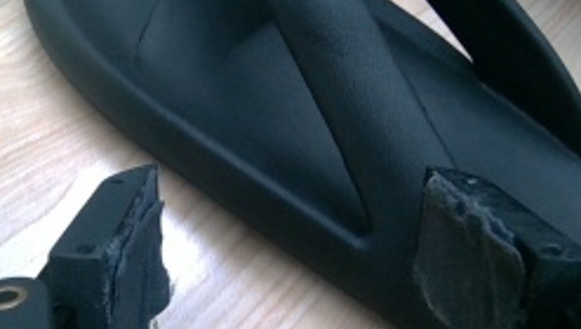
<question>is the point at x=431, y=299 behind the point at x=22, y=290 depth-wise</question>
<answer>Yes</answer>
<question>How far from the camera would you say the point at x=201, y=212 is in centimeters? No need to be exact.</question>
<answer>I'd estimate 16 cm.</answer>
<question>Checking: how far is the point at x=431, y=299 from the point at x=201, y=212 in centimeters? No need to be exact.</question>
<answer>I get 8 cm.</answer>
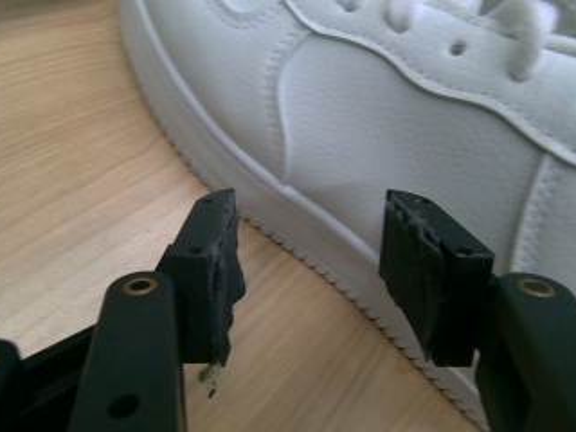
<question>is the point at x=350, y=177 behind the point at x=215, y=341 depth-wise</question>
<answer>Yes</answer>
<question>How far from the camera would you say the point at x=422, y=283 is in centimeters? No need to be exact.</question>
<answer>I'd estimate 9 cm.</answer>
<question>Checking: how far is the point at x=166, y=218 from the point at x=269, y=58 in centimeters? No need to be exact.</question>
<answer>I get 7 cm.</answer>
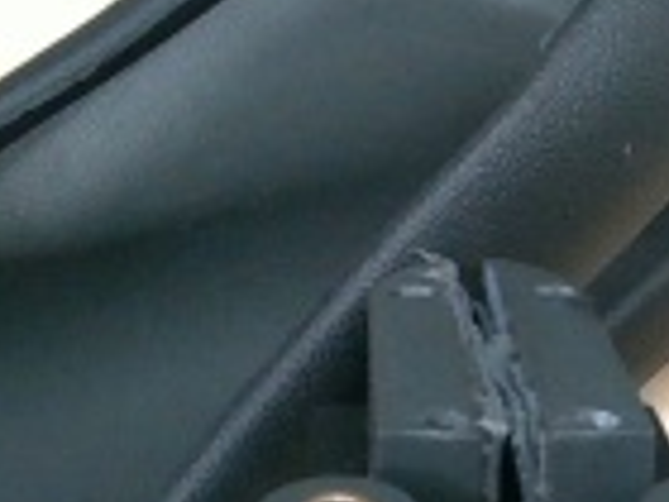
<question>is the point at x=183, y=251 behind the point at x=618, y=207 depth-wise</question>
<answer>Yes</answer>
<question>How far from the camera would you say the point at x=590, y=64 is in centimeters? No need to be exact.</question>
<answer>I'd estimate 11 cm.</answer>
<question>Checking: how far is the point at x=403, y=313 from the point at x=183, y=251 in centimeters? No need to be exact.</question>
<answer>I get 7 cm.</answer>
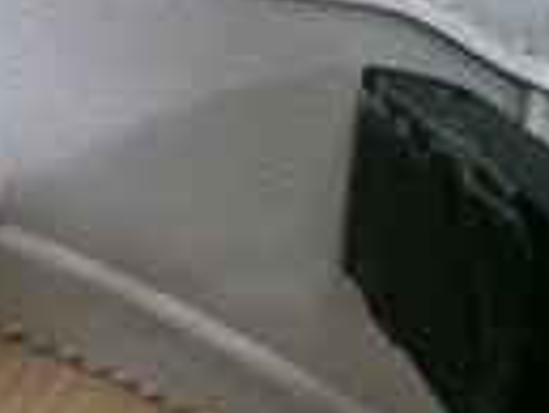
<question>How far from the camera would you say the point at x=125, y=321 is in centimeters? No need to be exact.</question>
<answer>I'd estimate 13 cm.</answer>
